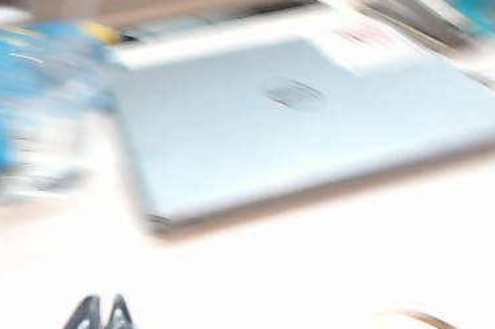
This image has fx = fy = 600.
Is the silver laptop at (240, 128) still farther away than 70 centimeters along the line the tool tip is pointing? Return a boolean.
false
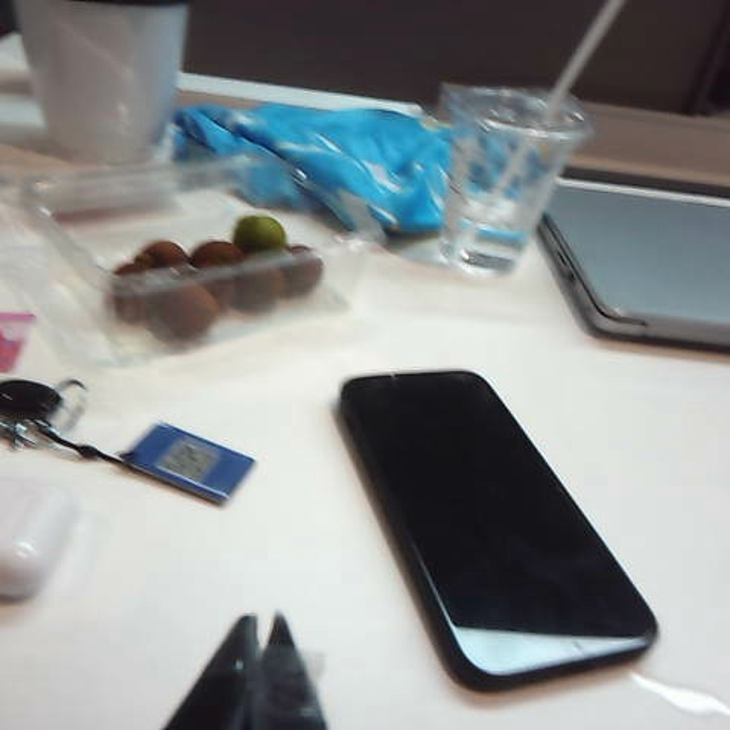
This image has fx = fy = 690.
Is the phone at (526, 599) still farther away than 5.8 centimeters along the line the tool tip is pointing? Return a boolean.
true
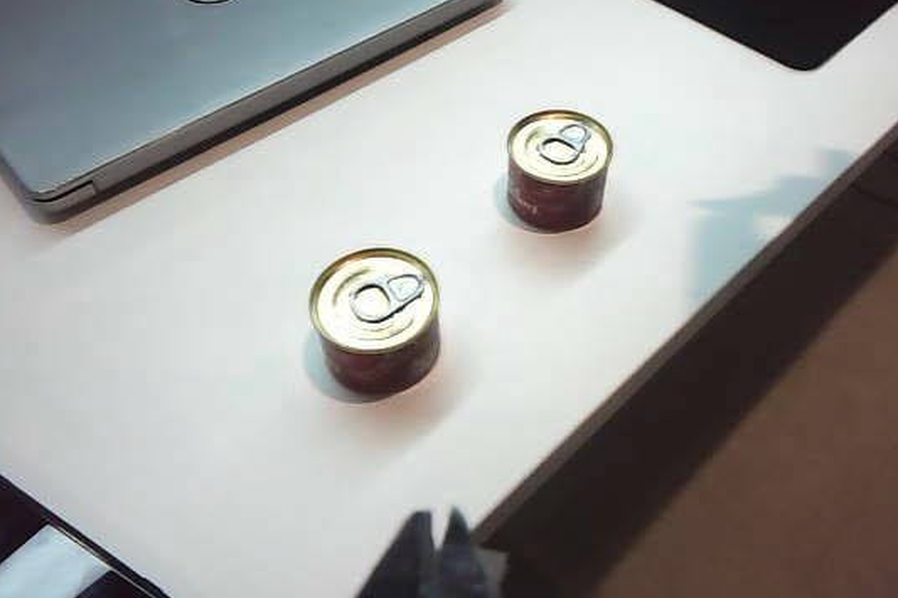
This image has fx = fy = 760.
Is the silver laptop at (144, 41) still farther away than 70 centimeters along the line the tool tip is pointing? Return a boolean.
false
